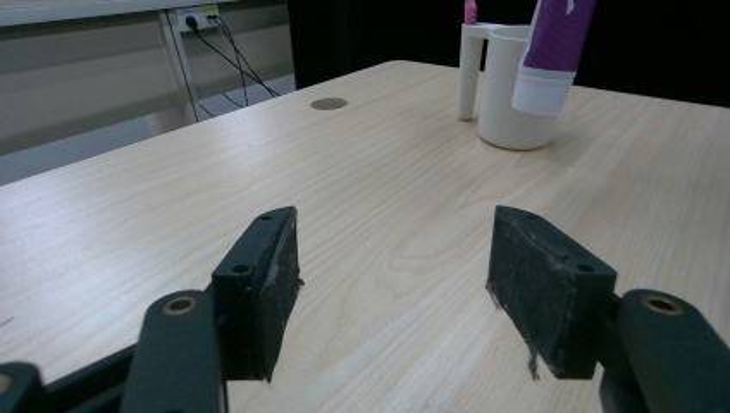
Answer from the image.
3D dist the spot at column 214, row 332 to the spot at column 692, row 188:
0.366 metres.
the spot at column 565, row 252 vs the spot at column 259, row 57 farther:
The spot at column 259, row 57.
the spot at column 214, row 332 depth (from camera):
0.060 metres.
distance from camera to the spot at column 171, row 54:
1.446 metres.
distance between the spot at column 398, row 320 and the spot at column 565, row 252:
0.129 metres.
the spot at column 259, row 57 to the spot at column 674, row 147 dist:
1.696 metres.
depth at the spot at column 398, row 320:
0.193 metres.
